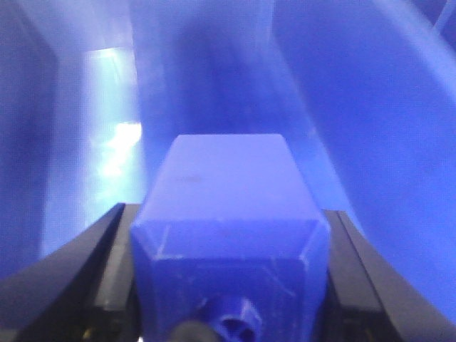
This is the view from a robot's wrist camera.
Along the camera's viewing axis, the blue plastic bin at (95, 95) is 42.3 centimetres out.
